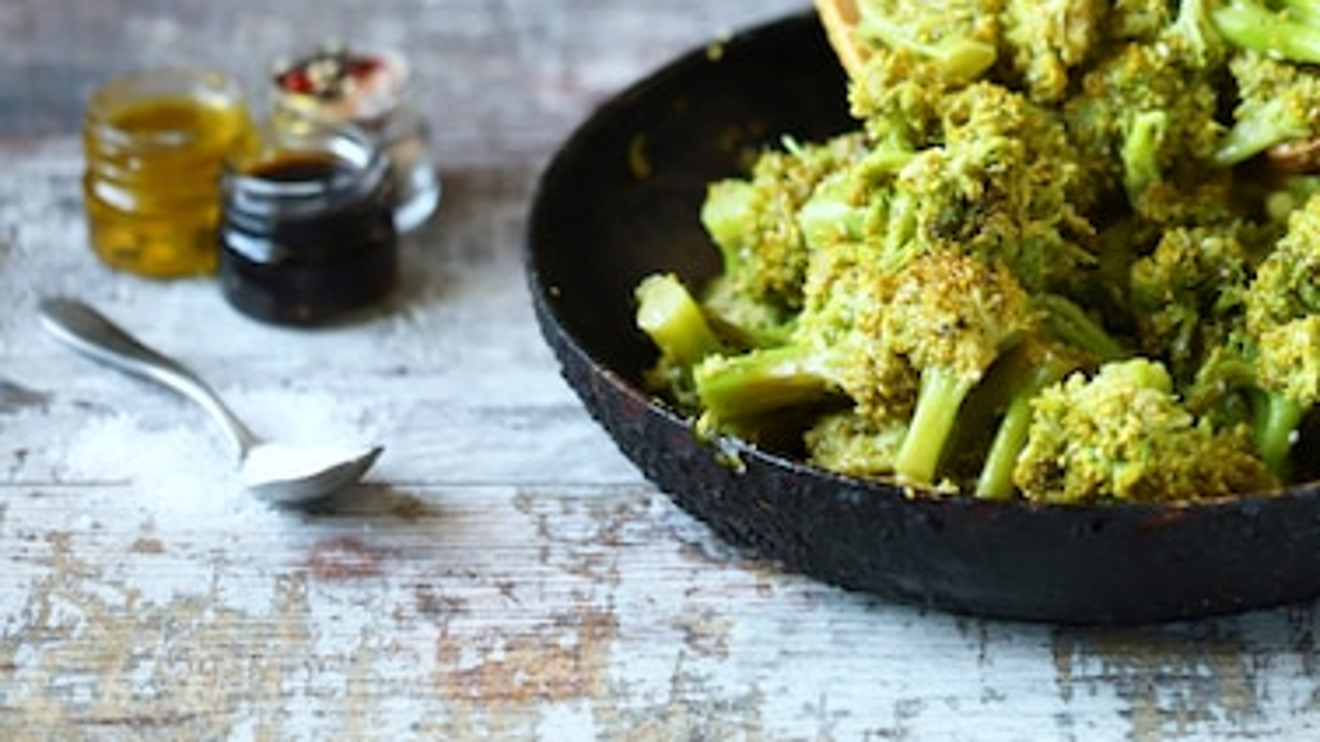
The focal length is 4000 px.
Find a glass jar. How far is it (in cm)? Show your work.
Location: (159, 169)
Edges: (138, 274), (180, 68)
Span in pixels = sqrt((180 - 138)^2 + (274 - 68)^2) = 210 px
Physical span ≈ 5.3 cm
Distance from the camera = focal length * physical span / span in pixels = 4000 * 5.3 / 210 = 101.0 cm
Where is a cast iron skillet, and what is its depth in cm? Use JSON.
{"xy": [1055, 544], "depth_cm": 82.7}
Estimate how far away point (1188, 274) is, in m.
0.891
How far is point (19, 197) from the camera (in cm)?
103.7
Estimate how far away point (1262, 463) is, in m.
0.861
